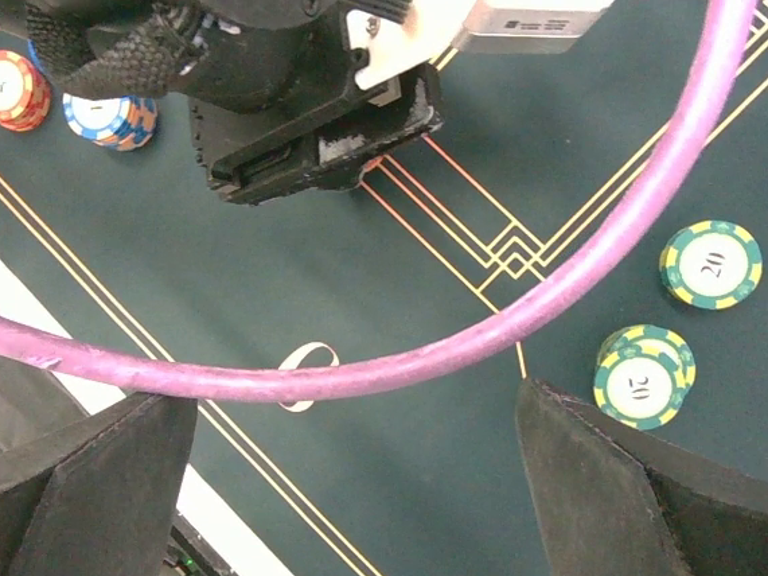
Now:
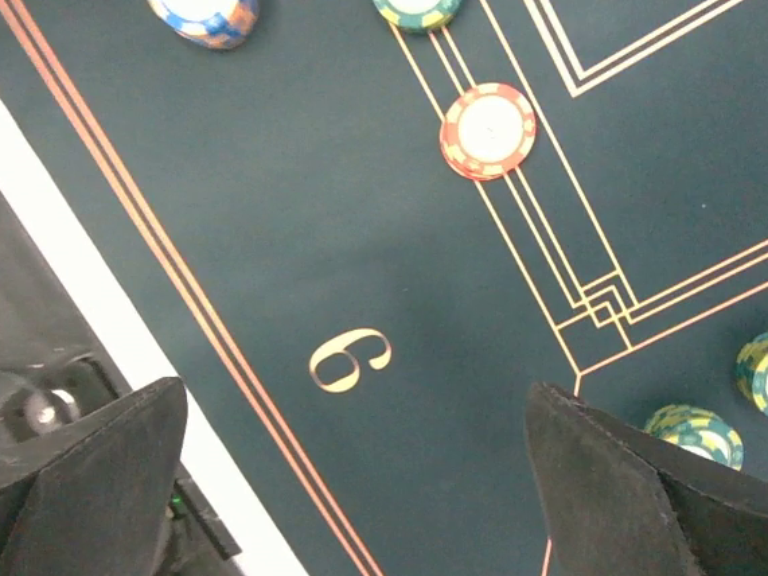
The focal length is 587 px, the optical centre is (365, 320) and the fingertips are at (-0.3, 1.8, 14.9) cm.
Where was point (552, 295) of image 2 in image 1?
[464, 263]
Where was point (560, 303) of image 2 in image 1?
[473, 267]
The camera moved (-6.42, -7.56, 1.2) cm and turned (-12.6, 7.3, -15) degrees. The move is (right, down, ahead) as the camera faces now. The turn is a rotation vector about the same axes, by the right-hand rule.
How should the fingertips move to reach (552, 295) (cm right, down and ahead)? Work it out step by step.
Match in image 1: (464, 263)
Lens distortion: small
Corrected for the turn = (464, 263) rotated by (12.6, -7.3, 15) degrees = (420, 150)
Shift in y = 150 − 295 = -145 px
Pixels from centre = 150 − 320 = -170 px
Depth = (focal length × move down − pixels from centre × move ahead) / shift = (587 × (-7.56) − (-170) × 1.2) / (-145) = (-4437.72 − (-204)) / (-145) = -4233.72 / (-145) = 29.2 cm
Right of the camera = (x − centre x) × depth / focal length = (552 − 365) × 29.2 / 587 = 9.3 cm
Down from the camera = (y − centre y) × depth / focal length = (295 − 320) × 29.2 / 587 = -1.2 cm
From the fingertips = (right, down, depth) − fingertips = (9.3, -1.2, 29.2) − (-0.3, 1.8, 14.9) = (9.6, -3.0, 14.3) cm
Between the fingers? no
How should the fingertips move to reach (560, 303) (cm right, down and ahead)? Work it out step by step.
Match in image 1: (473, 267)
Lens distortion: small
Corrected for the turn = (473, 267) rotated by (12.6, -7.3, 15) degrees = (428, 157)
Shift in y = 157 − 303 = -146 px
Pixels from centre = 157 − 320 = -163 px
Depth = (focal length × move down − pixels from centre × move ahead) / shift = (587 × (-7.56) − (-163) × 1.2) / (-146) = (-4437.72 − (-195.6)) / (-146) = -4242.12 / (-146) = 29.1 cm
Right of the camera = (x − centre x) × depth / focal length = (560 − 365) × 29.1 / 587 = 9.7 cm
Down from the camera = (y − centre y) × depth / focal length = (303 − 320) × 29.1 / 587 = -0.8 cm
From the fingertips = (right, down, depth) − fingertips = (9.7, -0.8, 29.1) − (-0.3, 1.8, 14.9) = (10.0, -2.6, 14.2) cm
Between the fingers? no
